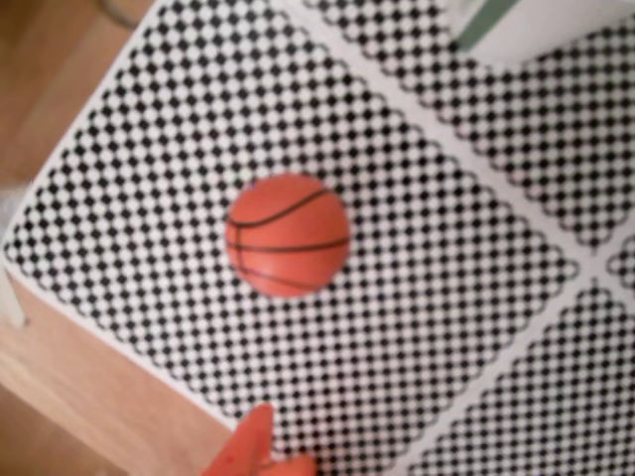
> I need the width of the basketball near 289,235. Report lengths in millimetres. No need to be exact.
56 mm.
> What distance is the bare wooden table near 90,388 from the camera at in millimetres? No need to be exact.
222 mm.
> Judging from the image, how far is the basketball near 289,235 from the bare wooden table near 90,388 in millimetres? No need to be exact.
183 mm.
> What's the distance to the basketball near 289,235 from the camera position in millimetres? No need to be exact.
144 mm.
